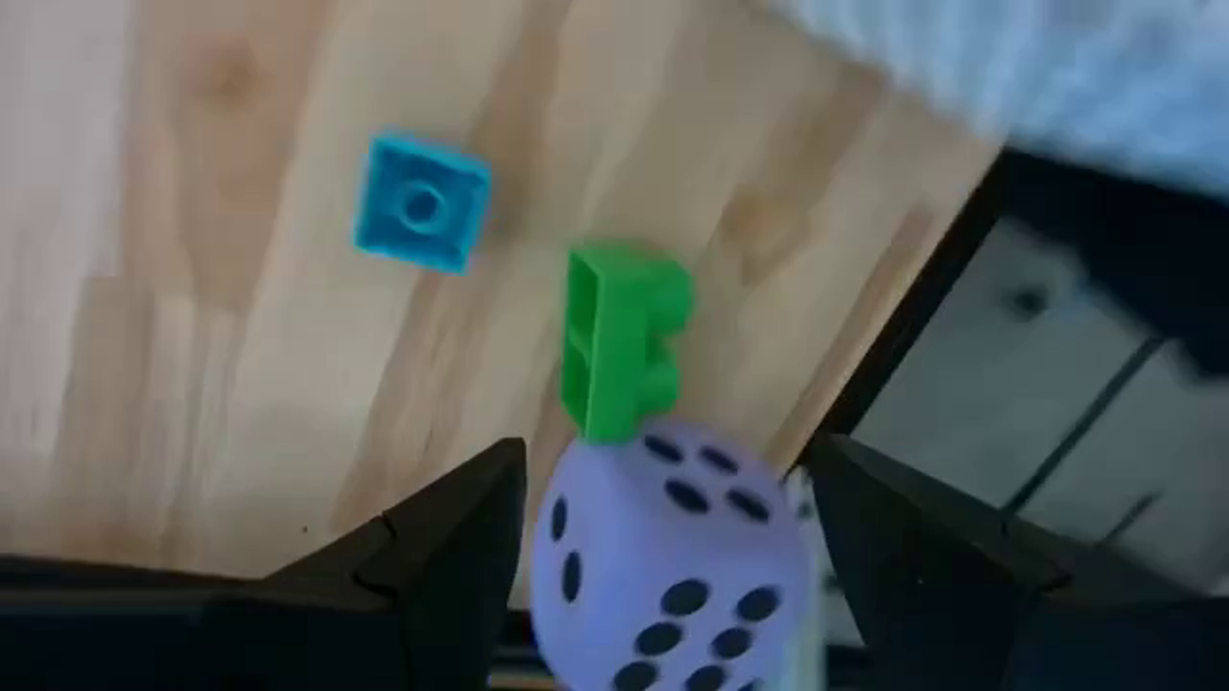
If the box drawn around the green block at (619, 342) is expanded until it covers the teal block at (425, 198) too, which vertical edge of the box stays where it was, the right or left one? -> Right.
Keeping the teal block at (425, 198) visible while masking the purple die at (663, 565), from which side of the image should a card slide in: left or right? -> Right.
